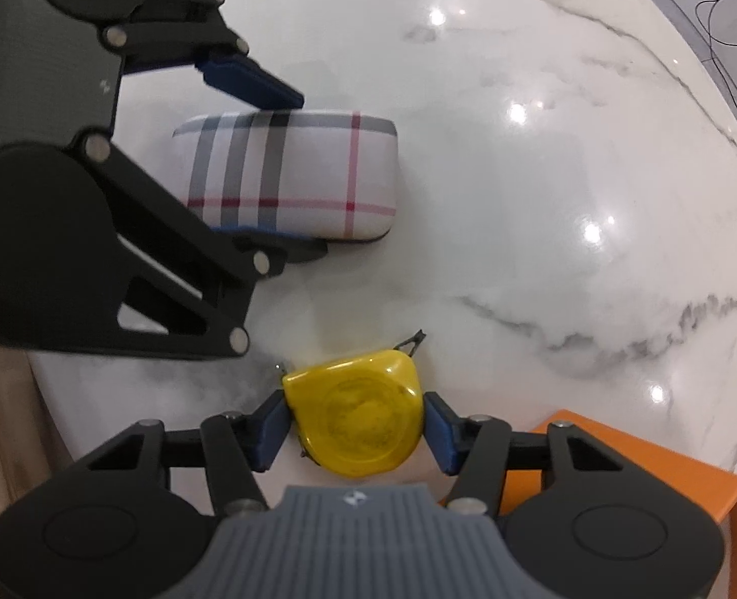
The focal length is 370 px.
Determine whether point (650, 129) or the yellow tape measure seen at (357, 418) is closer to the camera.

The yellow tape measure seen at (357, 418)

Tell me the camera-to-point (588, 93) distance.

~191 millimetres

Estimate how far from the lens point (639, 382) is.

~185 millimetres

